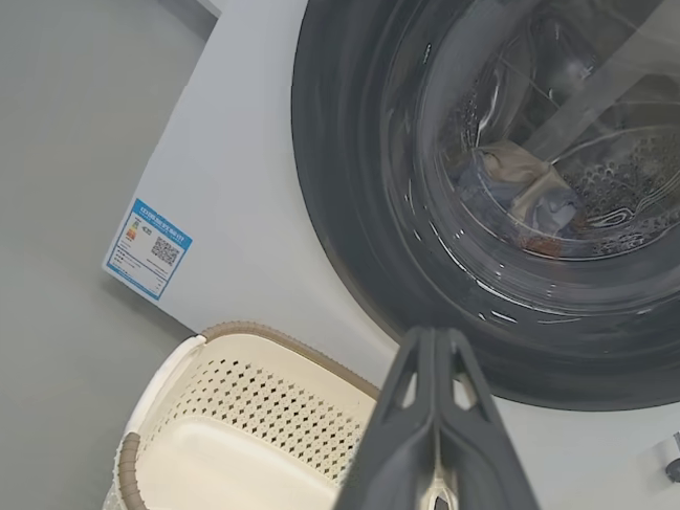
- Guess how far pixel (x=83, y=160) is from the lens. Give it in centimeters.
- It's 65.9 centimeters away.
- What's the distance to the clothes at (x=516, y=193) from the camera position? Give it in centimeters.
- Estimated at 45.1 centimeters.
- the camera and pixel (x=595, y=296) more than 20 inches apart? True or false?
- false
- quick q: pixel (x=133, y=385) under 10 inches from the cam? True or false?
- false
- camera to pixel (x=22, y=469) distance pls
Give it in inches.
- Pixel (x=22, y=469) sits about 17.1 inches away.
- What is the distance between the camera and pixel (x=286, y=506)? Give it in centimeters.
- Its depth is about 53.4 centimeters.
